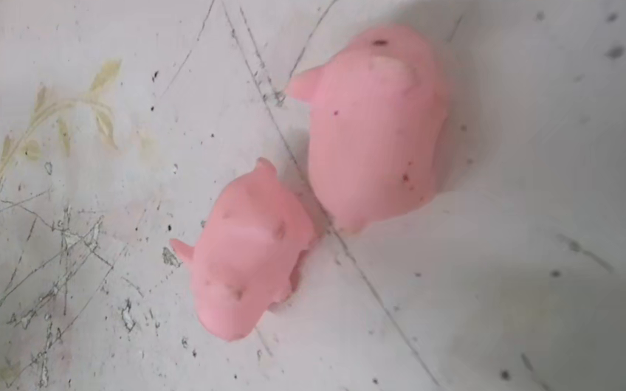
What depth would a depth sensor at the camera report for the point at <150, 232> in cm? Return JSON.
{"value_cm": 20.3}
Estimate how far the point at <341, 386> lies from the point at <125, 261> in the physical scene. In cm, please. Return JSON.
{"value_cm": 11.3}
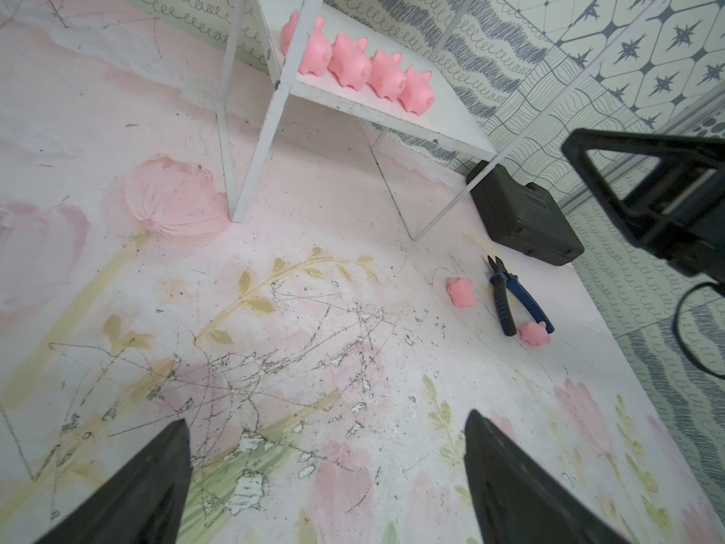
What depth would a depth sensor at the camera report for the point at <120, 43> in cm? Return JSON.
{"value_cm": 36.9}
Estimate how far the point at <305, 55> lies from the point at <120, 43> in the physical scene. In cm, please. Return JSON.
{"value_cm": 34.6}
